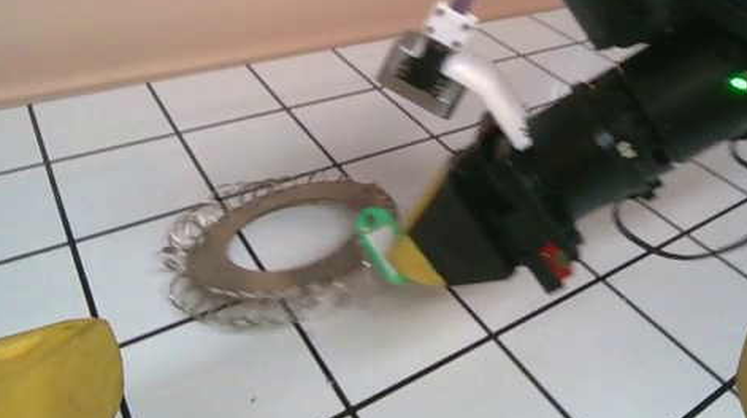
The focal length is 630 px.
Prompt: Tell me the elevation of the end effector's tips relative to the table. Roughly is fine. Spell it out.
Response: Twenty-three centimetres

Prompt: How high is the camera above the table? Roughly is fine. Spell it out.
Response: Thirty-one centimetres

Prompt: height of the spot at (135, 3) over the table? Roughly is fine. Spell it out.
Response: Six centimetres

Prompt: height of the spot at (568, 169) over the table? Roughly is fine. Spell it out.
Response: Fifteen centimetres

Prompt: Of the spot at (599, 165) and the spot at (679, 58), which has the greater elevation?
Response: The spot at (679, 58)

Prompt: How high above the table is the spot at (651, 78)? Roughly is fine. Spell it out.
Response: Nineteen centimetres

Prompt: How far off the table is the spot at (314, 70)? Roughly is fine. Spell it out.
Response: Zero centimetres

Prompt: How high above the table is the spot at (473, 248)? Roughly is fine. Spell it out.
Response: Ten centimetres

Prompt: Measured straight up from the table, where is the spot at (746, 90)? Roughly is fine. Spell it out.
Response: Twenty centimetres

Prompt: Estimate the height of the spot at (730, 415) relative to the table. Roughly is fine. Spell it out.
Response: Zero centimetres

